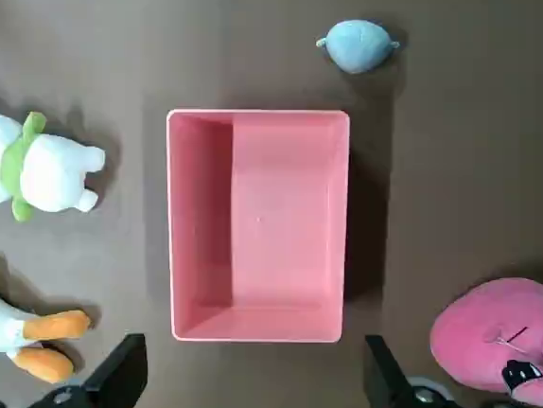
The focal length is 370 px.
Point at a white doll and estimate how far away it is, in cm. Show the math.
Pixel: (33, 168)
Edge pixels: (39, 113), (39, 208)
Size in the image = 208 - 113 = 95 px
Actual size ≈ 14.0 cm
Distance = focal length * actual size / size in the image = 370 * 14.0 / 95 = 54.5 cm
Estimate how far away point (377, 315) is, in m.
0.61
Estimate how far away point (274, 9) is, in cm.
55.5
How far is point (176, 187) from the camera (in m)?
0.51
